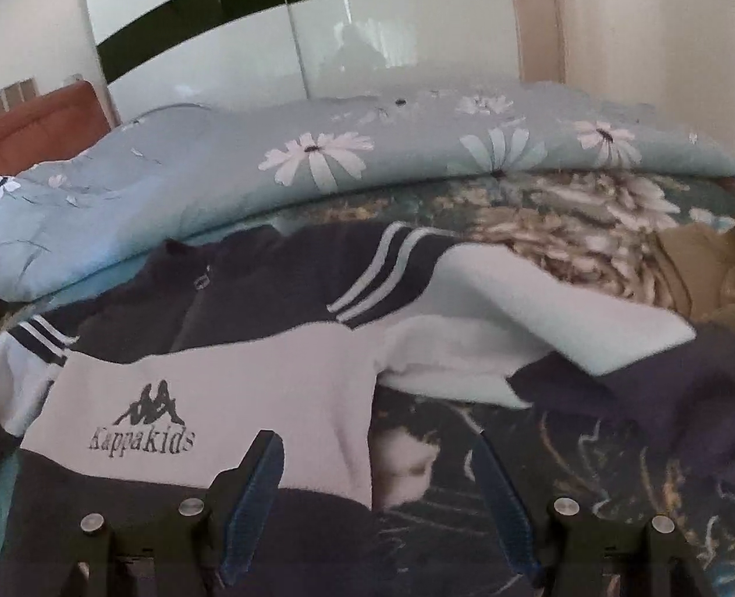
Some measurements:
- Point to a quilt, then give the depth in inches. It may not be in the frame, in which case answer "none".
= <319, 160>, 19.1 inches
